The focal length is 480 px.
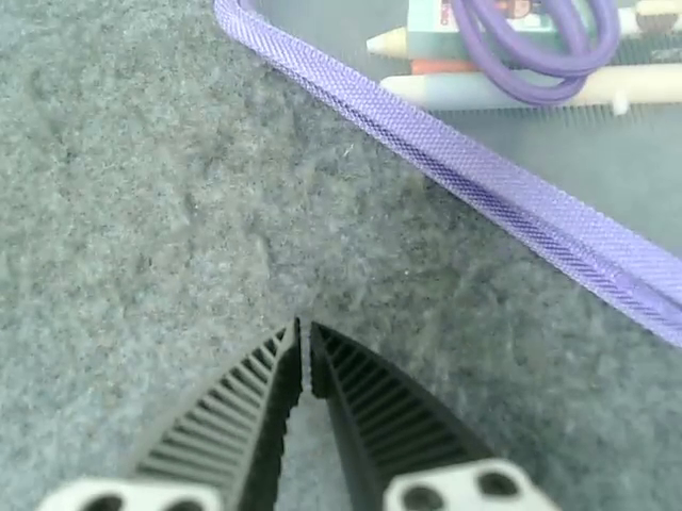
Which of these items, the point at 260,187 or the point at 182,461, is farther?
the point at 260,187

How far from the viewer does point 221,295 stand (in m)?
0.159

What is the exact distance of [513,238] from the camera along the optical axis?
0.158 metres

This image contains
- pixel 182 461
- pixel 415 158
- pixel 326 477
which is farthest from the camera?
pixel 415 158

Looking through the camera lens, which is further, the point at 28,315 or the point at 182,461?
the point at 28,315

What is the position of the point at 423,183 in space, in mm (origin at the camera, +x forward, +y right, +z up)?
(164, 29, 25)

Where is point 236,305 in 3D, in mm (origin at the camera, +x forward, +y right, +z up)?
(158, -34, -16)

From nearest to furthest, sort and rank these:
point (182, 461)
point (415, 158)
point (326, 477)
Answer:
point (182, 461)
point (326, 477)
point (415, 158)

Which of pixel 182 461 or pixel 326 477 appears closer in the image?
pixel 182 461

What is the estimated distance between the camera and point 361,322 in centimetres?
15.3

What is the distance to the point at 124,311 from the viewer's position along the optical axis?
6.27 inches

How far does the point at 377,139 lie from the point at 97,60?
112 mm

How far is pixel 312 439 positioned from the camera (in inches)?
5.74

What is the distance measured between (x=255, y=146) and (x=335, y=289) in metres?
0.059

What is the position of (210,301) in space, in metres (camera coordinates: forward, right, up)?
(0.158, -0.042, -0.015)

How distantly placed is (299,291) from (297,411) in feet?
0.123

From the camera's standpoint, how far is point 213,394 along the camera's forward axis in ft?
0.329

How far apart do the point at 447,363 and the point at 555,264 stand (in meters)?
0.048

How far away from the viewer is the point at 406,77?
6.86 inches

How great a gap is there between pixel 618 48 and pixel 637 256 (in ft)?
0.254

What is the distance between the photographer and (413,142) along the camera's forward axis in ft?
0.518

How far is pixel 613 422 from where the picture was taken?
14.3cm

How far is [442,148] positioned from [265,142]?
0.062m
